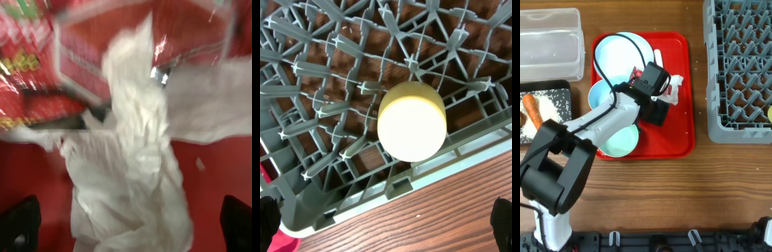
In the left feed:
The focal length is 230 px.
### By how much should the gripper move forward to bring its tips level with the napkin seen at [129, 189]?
7 millimetres.

